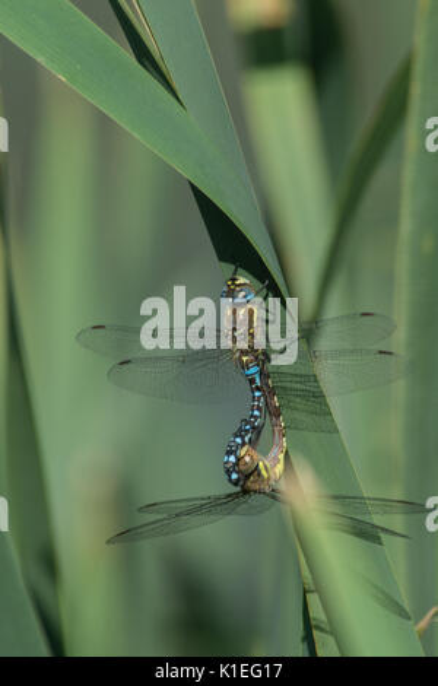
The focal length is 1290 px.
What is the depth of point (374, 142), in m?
0.34
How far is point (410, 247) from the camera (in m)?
0.30
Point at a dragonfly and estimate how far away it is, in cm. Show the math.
Position in the image: (224, 380)
Opposite edges: (86, 348), (405, 365)
Apparent span = sqrt((405 - 86)^2 + (365 - 348)^2) = 319 px
Real span ≈ 8.3 cm
Depth = focal length * real span / apparent span = 1290 * 8.3 / 319 = 33.6 cm
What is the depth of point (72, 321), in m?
0.45
